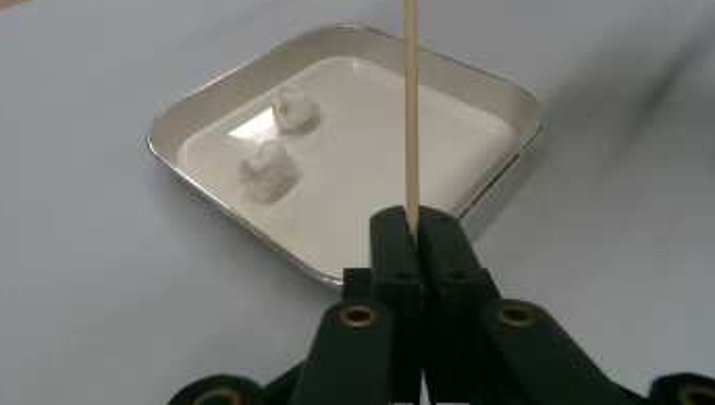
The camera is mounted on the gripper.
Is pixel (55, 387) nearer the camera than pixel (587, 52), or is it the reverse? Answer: pixel (55, 387)
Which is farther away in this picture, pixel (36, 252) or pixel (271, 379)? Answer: pixel (36, 252)
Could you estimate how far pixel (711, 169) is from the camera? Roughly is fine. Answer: 22cm
